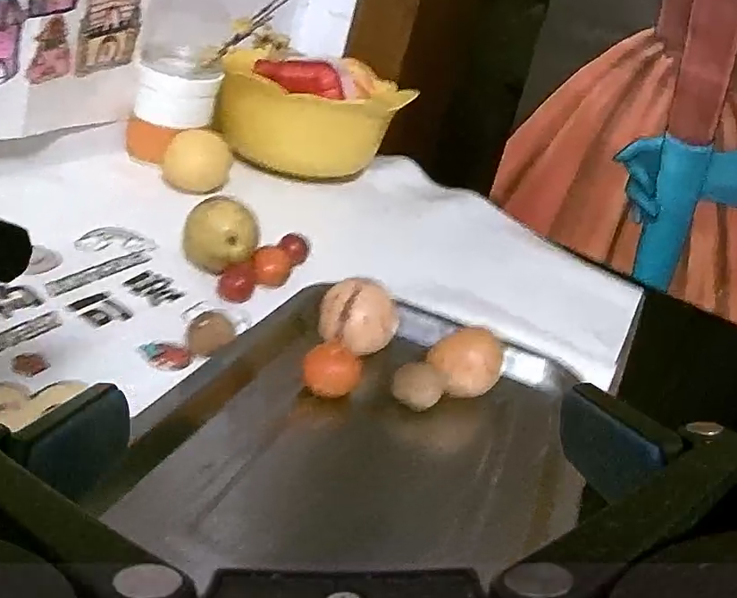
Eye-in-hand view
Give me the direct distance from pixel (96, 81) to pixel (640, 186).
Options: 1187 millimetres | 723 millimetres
723 millimetres
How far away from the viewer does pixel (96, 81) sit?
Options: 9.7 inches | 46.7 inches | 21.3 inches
21.3 inches
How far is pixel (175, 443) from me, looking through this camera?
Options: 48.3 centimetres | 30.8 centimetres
30.8 centimetres
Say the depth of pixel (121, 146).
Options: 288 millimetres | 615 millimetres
615 millimetres
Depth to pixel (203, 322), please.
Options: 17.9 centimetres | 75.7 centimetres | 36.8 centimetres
36.8 centimetres
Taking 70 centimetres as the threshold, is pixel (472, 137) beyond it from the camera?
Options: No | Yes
Yes
